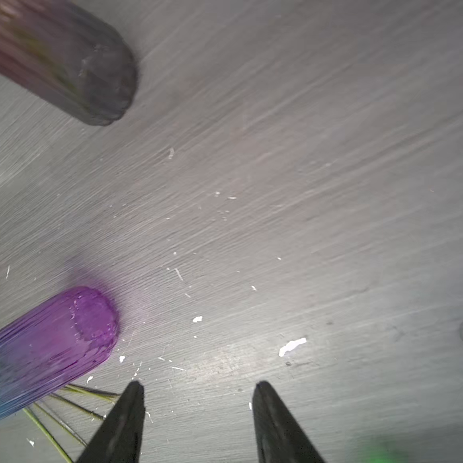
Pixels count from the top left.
the vase @ (67, 347) L-R distance from jaws = 152mm to the left
camera depth of the vase @ (67, 347) = 311mm
